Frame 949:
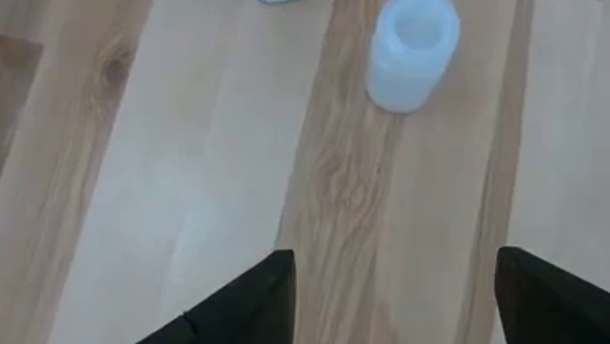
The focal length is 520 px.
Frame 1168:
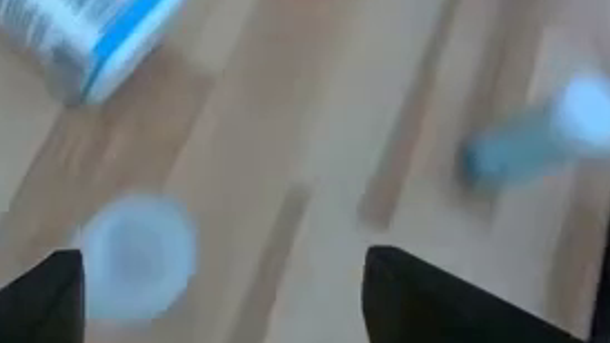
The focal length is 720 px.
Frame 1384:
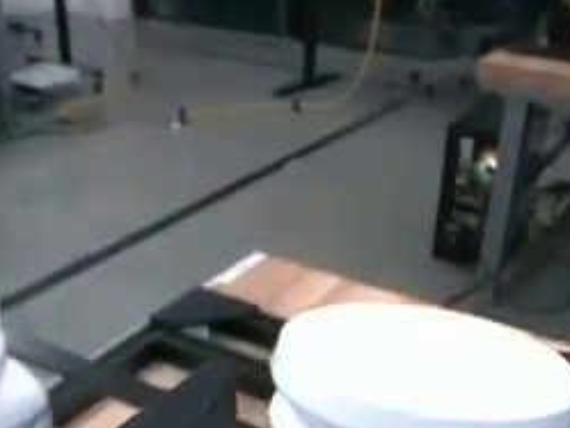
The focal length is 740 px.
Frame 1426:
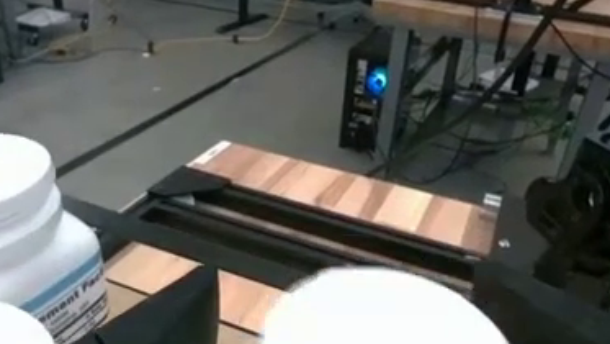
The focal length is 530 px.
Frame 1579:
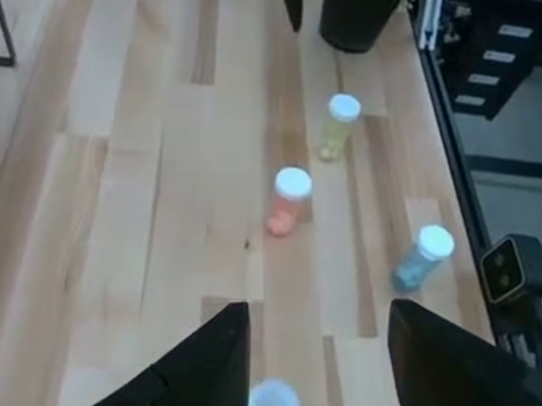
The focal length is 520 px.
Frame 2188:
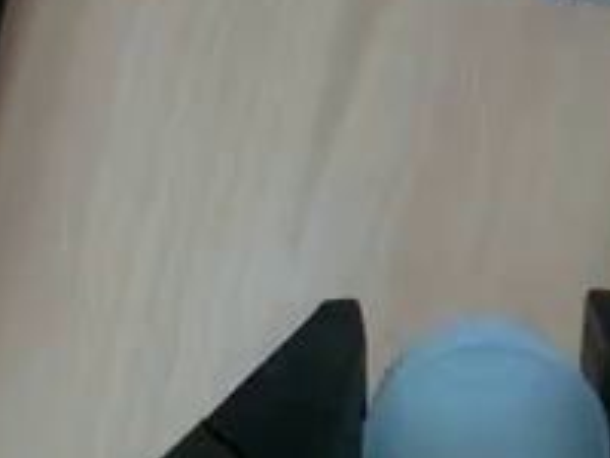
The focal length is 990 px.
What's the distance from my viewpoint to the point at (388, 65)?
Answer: 226 mm.
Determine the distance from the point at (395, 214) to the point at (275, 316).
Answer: 35 mm.
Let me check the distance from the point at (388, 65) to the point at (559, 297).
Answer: 65 mm.
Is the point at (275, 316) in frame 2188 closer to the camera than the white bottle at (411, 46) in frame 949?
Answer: No.
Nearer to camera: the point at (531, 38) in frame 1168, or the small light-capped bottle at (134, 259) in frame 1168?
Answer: The small light-capped bottle at (134, 259) in frame 1168.
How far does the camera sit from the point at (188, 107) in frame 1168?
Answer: 275 mm.
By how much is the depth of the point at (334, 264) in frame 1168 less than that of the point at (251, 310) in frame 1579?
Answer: 99 mm.
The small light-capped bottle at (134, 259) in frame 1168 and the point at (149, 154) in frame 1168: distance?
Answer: 80 mm.
